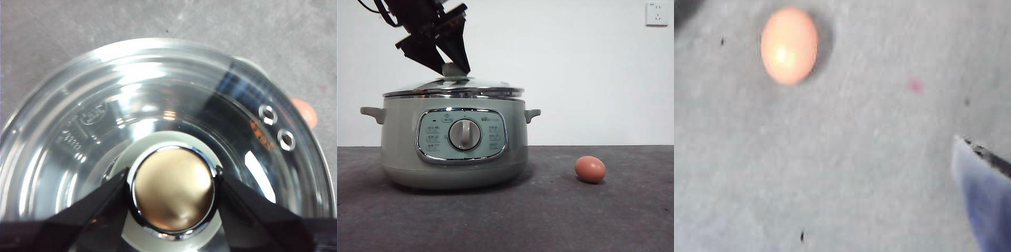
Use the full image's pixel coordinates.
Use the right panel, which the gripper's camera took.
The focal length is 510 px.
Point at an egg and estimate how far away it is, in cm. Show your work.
Position in the image: (789, 44)
Opposite edges: (789, 7), (789, 84)
Span in the image = 84 − 7 = 77 px
Physical span ≈ 5.8 cm
Distance from the camera = focal length × physical span ÷ span in the image = 510 × 5.8 ÷ 77 = 38.4 cm
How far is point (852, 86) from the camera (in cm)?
38.3
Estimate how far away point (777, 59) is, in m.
0.369
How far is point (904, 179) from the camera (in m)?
0.349
